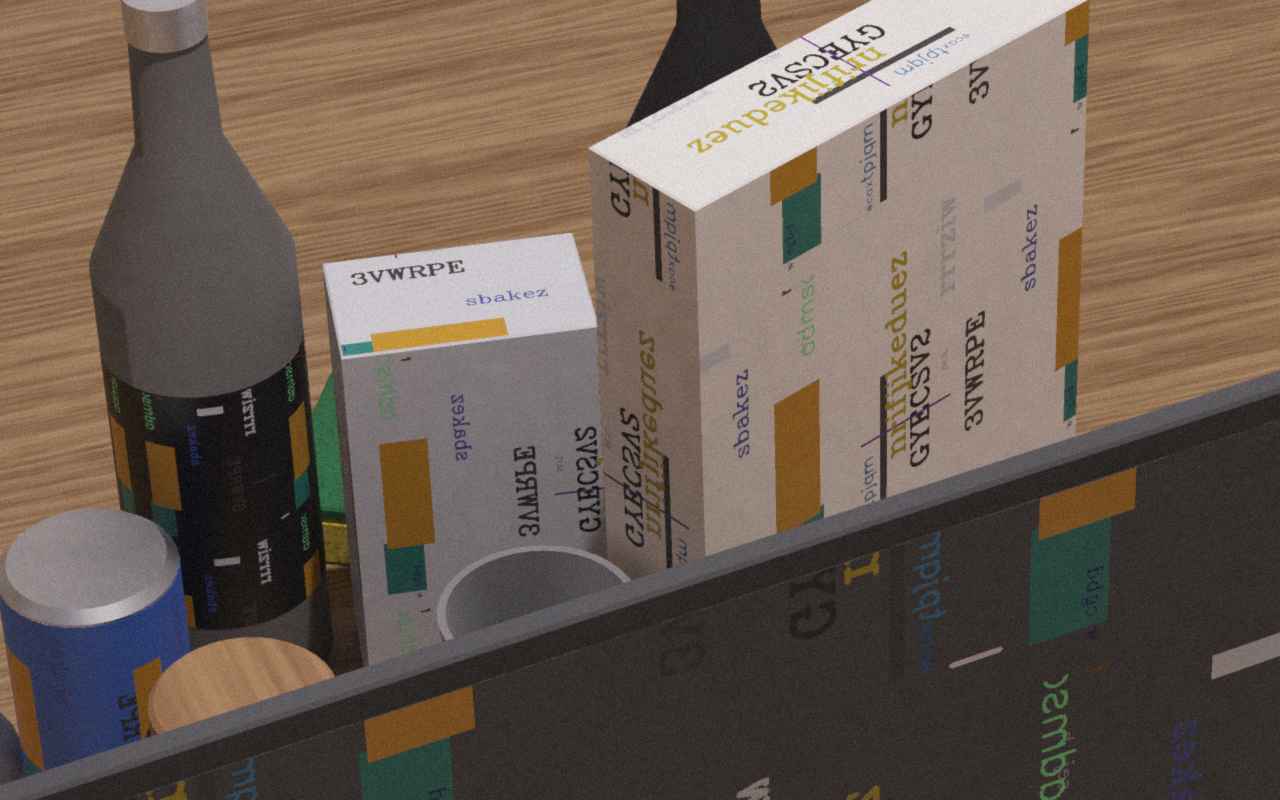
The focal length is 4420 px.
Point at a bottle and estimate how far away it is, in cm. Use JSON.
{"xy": [208, 353], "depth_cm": 160.4}
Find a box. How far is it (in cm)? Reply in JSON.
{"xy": [461, 420], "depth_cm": 161.9}
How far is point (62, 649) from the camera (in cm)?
157.0
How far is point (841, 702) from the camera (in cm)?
107.7
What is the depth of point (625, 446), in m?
1.568
